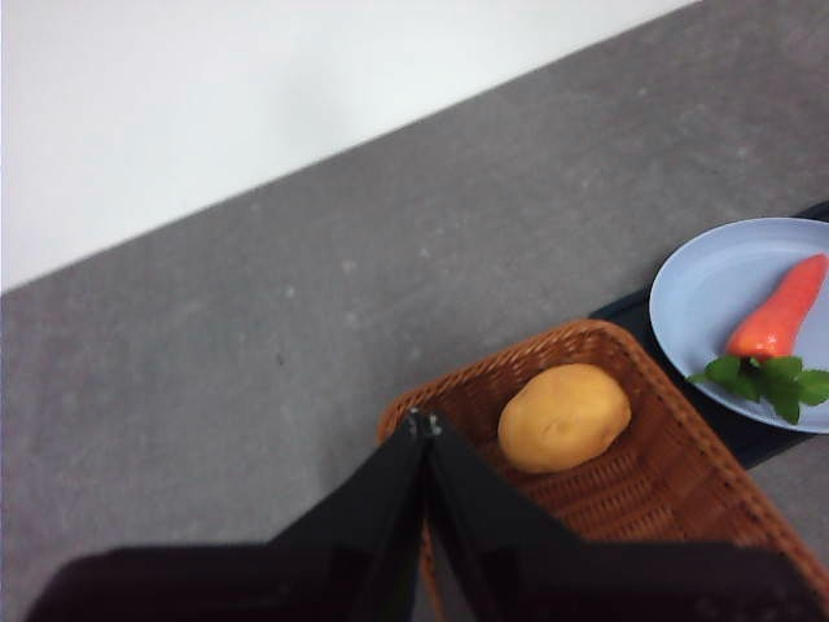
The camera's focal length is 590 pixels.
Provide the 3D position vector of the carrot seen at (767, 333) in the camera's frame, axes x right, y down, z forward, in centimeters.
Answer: (24.2, 1.5, 41.8)
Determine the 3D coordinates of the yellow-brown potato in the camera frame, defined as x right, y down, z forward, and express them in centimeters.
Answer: (9.2, 6.9, 38.3)
